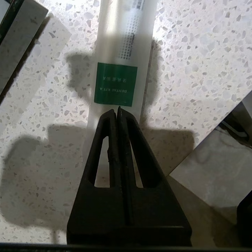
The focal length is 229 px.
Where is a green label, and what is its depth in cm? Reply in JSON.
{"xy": [116, 83], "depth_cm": 15.7}
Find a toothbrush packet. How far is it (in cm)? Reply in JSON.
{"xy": [123, 38], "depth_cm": 14.9}
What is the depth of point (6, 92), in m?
0.18
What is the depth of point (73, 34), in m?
0.16
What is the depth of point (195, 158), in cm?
111.6
